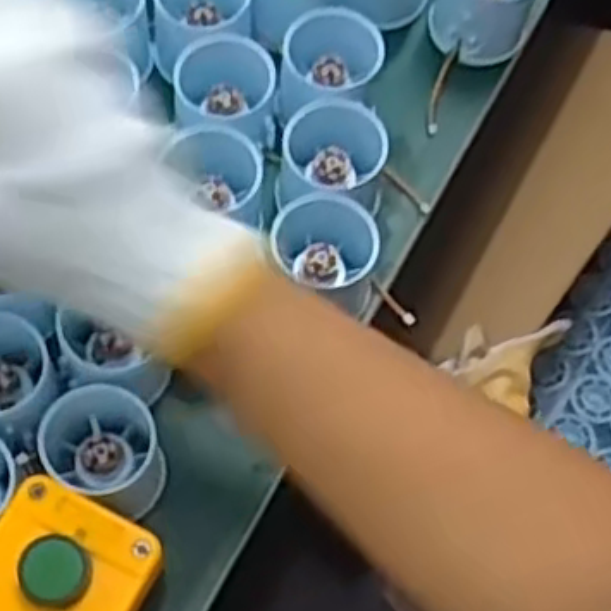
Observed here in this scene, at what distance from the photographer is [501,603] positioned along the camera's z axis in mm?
403

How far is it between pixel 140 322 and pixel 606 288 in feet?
3.193

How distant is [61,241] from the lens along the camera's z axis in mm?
373

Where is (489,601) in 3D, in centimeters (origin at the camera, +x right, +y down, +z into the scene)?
(7.1, 11.3, 40.6)

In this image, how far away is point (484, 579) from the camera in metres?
0.403

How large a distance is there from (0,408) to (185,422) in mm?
88

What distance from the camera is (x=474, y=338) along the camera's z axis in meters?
0.861

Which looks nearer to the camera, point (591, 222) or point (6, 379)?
point (6, 379)

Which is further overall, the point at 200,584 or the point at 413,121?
the point at 413,121

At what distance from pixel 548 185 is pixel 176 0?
48.7 centimetres

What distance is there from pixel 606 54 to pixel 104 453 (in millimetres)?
745

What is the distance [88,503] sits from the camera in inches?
17.49

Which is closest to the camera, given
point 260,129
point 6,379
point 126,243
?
point 126,243

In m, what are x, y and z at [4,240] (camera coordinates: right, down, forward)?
(-0.103, -0.022, 0.364)

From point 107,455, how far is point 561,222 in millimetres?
599

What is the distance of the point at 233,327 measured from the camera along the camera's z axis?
396 millimetres

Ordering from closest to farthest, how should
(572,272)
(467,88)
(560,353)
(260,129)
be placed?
(260,129) → (467,88) → (572,272) → (560,353)

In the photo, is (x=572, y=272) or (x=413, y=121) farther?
(x=572, y=272)

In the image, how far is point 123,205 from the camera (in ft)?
1.246

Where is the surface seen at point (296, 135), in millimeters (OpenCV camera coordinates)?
(-5, -86, 558)

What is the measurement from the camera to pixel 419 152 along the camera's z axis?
1.984 ft

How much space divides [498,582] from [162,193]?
0.192m

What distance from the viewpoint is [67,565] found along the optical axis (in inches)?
16.51
